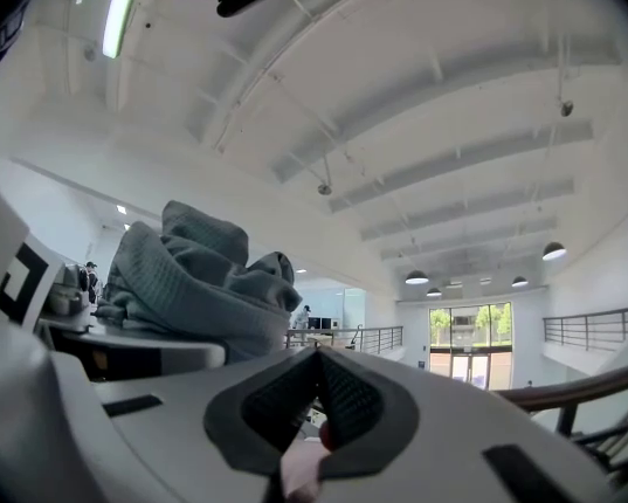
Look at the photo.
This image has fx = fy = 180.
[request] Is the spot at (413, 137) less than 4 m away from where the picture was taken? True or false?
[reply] true
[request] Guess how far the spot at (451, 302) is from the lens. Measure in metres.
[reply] It's 3.990 m away.
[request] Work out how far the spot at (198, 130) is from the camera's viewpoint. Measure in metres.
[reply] I'd say 1.561 m.
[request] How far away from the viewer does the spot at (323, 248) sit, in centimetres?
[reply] That's 295.2 cm.
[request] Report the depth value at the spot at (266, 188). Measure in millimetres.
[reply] 2323 mm from the camera.
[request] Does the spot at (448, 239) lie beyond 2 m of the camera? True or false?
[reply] true
